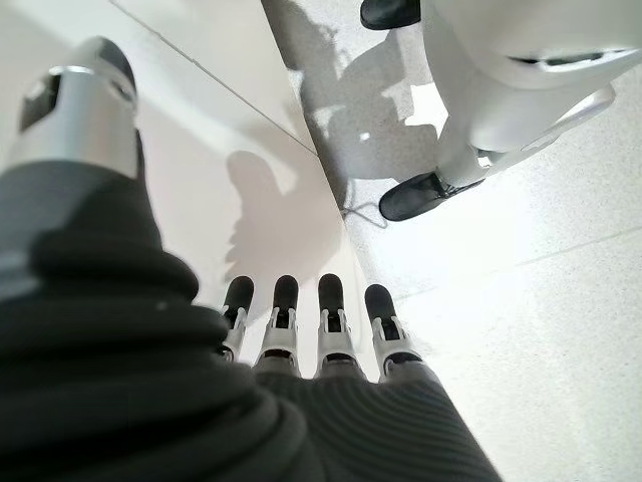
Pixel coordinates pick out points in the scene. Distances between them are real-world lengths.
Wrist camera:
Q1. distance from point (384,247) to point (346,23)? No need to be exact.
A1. The vector from point (384,247) to point (346,23) has a length of 17 inches.

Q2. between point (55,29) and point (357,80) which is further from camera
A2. Of point (55,29) and point (357,80), the camera is farther from point (357,80).

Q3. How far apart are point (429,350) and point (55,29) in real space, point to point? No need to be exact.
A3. From point (429,350) to point (55,29) it is 25 inches.

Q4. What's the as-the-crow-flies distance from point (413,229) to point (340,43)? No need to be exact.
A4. The vector from point (413,229) to point (340,43) has a length of 15 inches.

